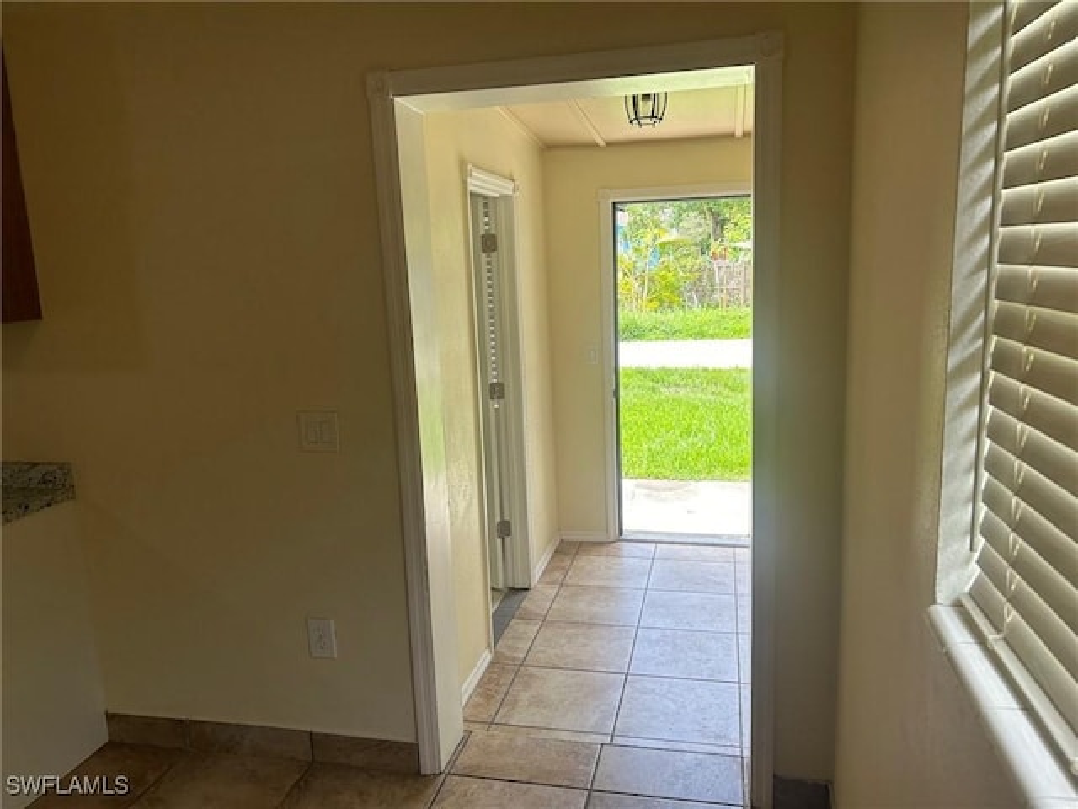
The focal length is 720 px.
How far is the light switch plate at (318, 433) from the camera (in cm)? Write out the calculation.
Endpoints: (319, 410), (319, 452)
True span ≈ 12.3 cm
Span in pixels = 452 − 410 = 42 px
Distance = focal length × true span / span in pixels = 720 × 12.3 / 42 = 210.9 cm
